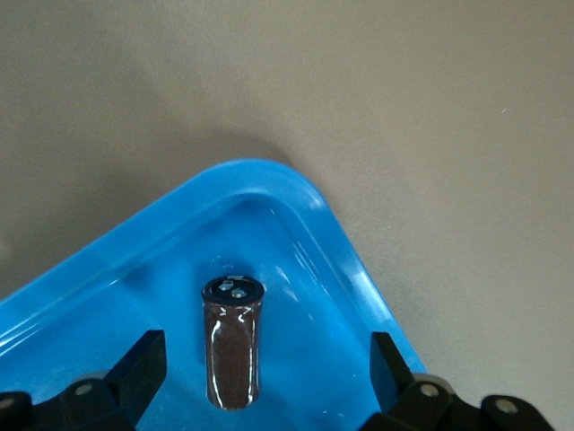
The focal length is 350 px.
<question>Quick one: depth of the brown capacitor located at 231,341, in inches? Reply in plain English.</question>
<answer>The scene depth at the brown capacitor located at 231,341 is 6.4 inches.</answer>
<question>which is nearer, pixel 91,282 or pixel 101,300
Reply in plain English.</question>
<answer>In the comparison between pixel 91,282 and pixel 101,300, the closer to the camera is pixel 91,282.</answer>
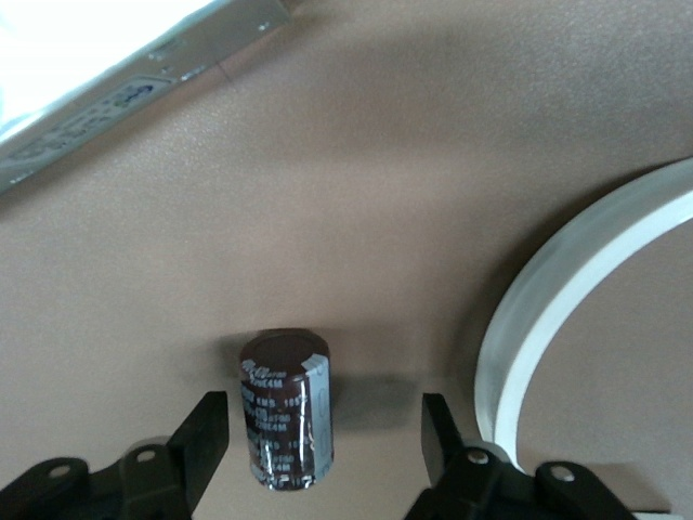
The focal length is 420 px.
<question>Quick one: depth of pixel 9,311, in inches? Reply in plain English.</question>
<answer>The scene depth at pixel 9,311 is 5.8 inches.</answer>
